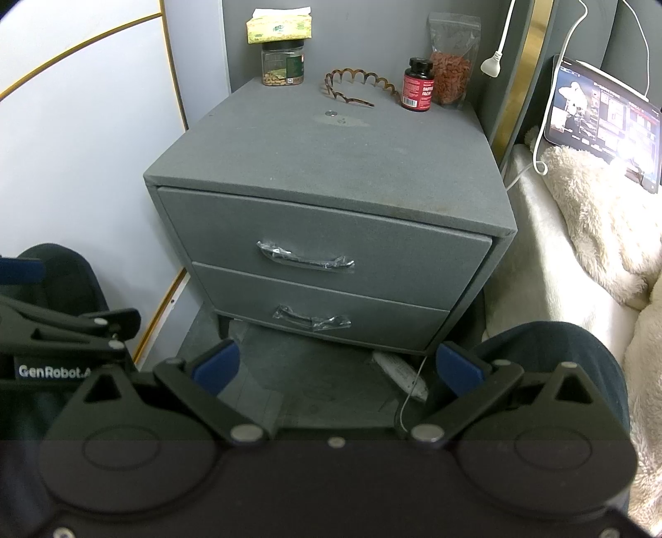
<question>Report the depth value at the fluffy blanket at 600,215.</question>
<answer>about 30.7 cm</answer>
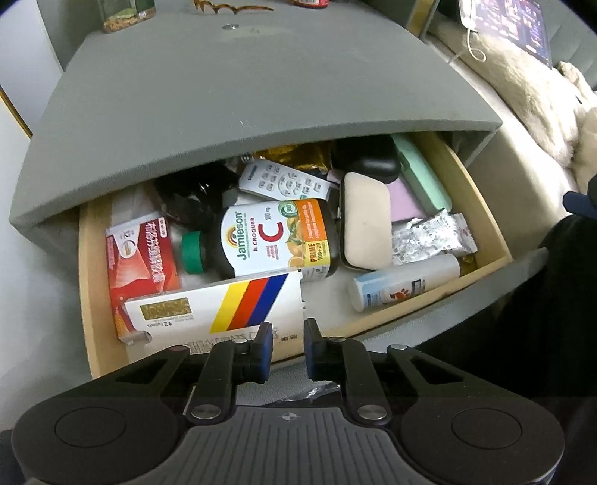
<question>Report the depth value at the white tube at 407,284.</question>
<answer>about 24.5 cm</answer>
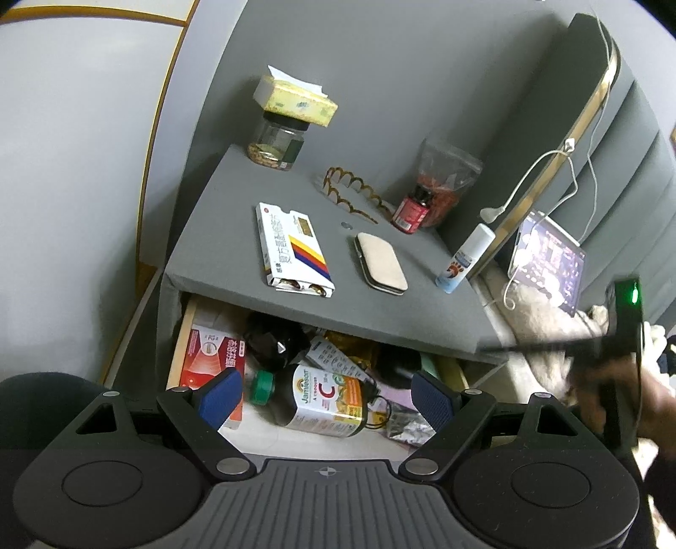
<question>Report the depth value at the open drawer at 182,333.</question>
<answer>about 33.9 cm</answer>
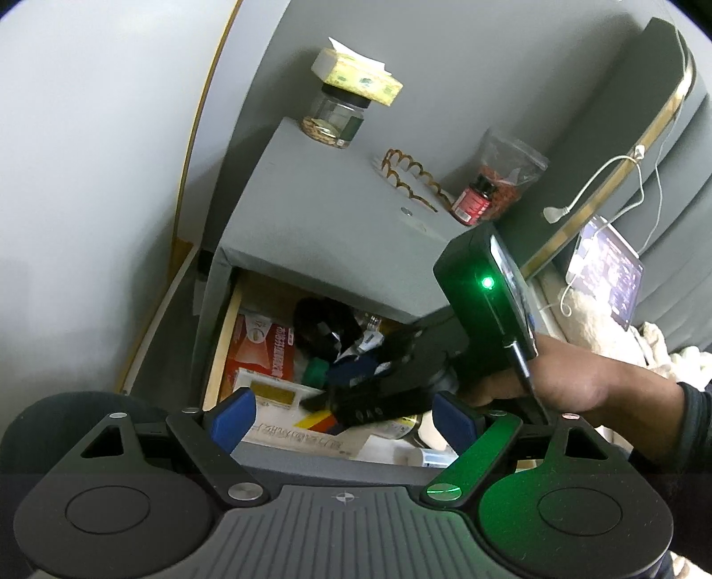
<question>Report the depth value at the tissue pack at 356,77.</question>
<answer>about 41.1 cm</answer>
